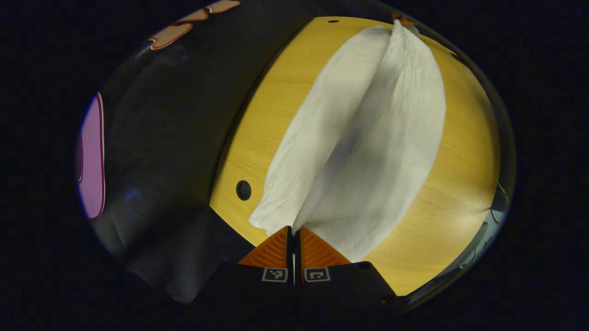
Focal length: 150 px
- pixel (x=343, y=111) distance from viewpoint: 215 millimeters.
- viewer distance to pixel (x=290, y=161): 258 millimeters.
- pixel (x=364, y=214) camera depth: 191 millimeters.
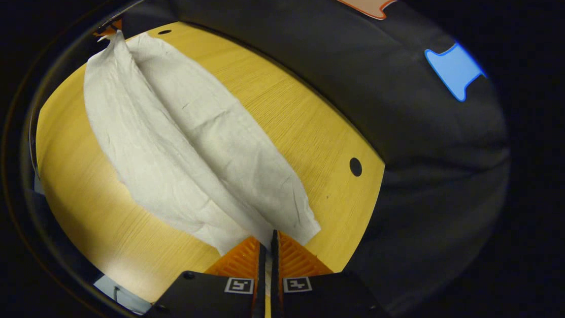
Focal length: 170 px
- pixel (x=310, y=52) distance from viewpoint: 330 millimeters.
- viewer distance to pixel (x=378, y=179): 449 millimeters.
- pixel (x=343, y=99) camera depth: 413 millimeters.
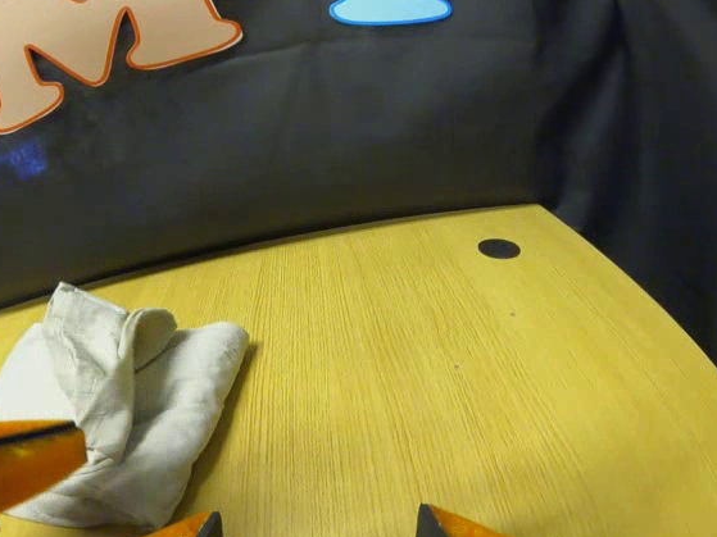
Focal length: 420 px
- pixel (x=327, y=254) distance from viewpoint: 573 millimeters.
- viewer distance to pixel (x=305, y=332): 420 millimeters.
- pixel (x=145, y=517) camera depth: 206 millimeters.
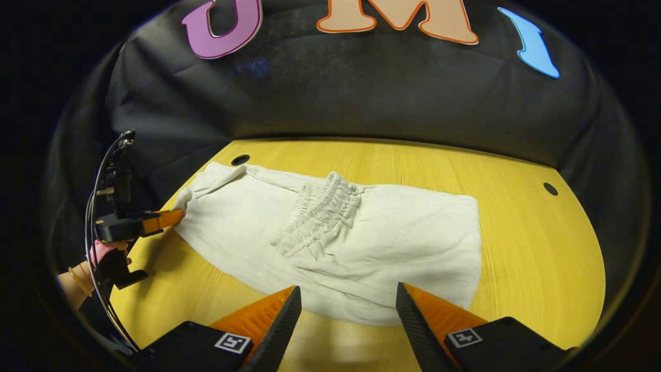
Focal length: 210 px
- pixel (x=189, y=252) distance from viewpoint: 288 millimeters.
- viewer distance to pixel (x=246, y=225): 319 millimeters.
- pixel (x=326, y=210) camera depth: 289 millimeters.
